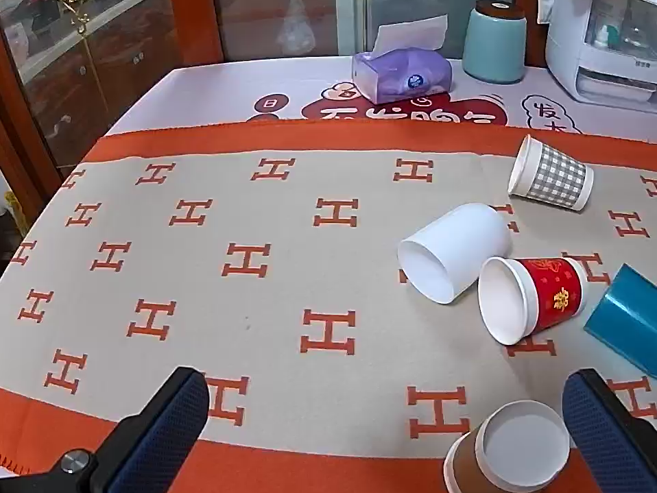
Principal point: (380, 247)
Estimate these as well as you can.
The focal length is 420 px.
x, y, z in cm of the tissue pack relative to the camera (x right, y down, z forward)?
[2.9, -26.8, 59.3]
